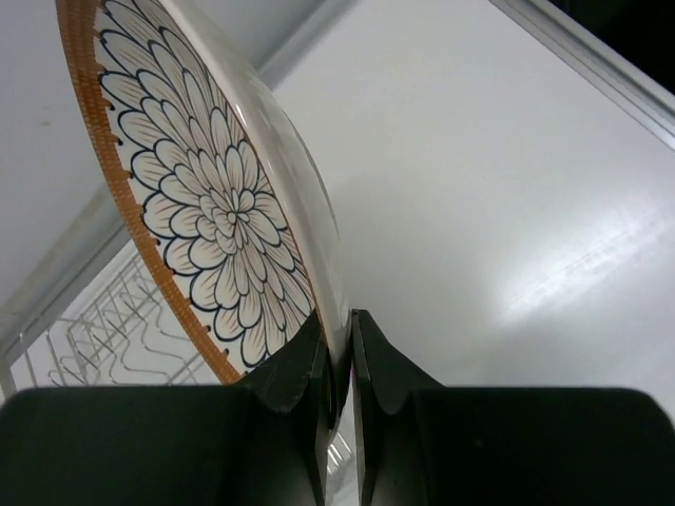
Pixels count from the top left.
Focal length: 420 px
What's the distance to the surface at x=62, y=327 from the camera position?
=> approximately 62.5 cm
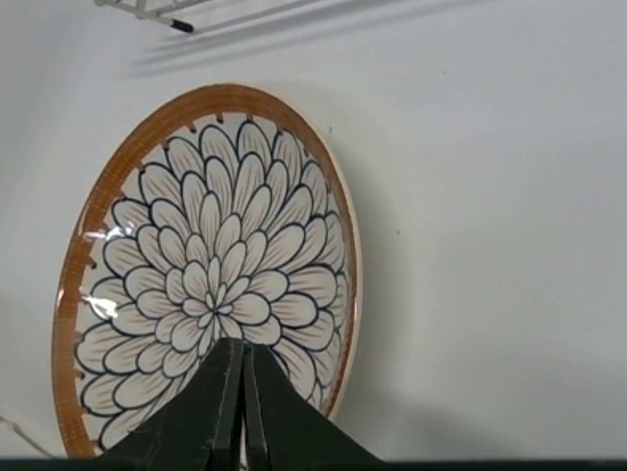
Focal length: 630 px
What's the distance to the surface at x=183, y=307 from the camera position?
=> approximately 30.3 cm
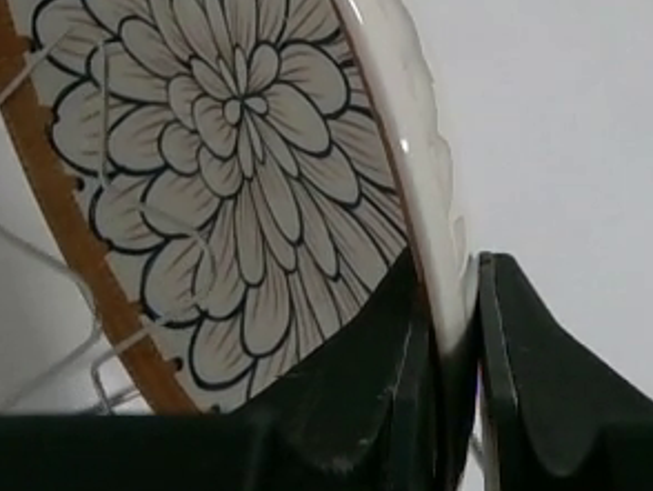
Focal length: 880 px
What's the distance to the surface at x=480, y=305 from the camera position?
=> approximately 12.1 cm
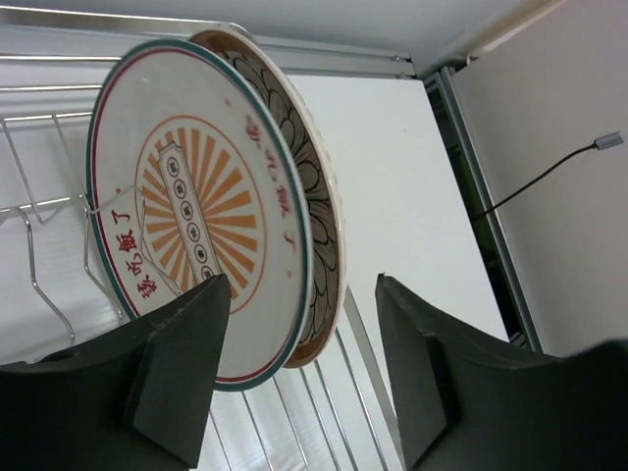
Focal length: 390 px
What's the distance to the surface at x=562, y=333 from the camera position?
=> approximately 73.6 cm
